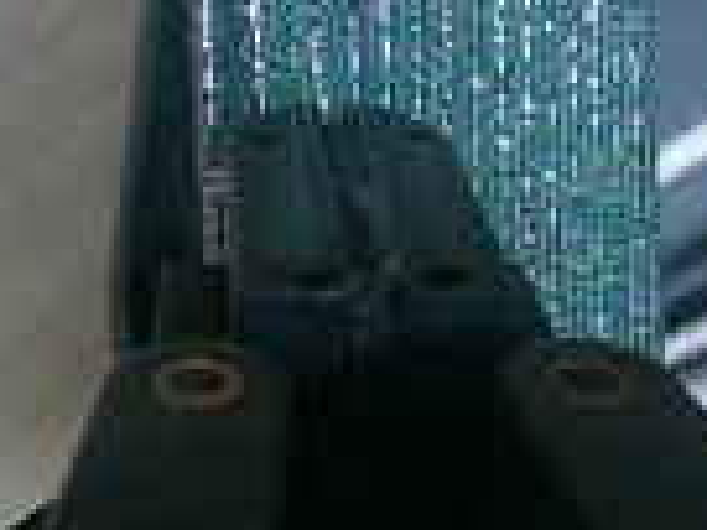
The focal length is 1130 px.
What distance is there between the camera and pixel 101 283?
0.227 m

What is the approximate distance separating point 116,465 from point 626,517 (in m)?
0.029

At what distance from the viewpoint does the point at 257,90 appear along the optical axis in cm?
12.0

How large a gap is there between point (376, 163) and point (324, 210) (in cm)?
1.3

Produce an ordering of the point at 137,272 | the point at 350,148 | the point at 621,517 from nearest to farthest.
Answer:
1. the point at 621,517
2. the point at 350,148
3. the point at 137,272

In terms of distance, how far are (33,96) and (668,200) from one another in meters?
0.135

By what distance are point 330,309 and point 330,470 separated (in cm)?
1.3

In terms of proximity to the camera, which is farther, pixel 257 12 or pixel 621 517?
pixel 257 12

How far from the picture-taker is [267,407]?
0.238 feet

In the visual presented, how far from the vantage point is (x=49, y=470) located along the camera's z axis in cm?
22.9

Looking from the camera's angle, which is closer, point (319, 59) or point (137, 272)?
point (319, 59)

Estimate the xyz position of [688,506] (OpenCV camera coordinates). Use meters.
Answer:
(0.018, 0.013, 0.066)

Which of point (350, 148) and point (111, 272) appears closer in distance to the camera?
point (350, 148)

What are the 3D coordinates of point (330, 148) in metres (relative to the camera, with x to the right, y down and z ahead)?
(-0.003, -0.012, 0.112)

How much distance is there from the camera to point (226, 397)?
73 millimetres

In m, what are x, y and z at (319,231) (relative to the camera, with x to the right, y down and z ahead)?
(-0.003, -0.003, 0.090)

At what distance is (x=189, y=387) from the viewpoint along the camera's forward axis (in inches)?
3.03

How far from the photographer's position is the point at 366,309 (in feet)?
0.275

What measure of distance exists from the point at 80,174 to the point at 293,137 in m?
0.123

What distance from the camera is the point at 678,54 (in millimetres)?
247

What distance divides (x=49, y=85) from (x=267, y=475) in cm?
17.2

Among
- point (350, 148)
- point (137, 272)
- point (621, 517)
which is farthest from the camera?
point (137, 272)

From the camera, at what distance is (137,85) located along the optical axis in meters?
0.225
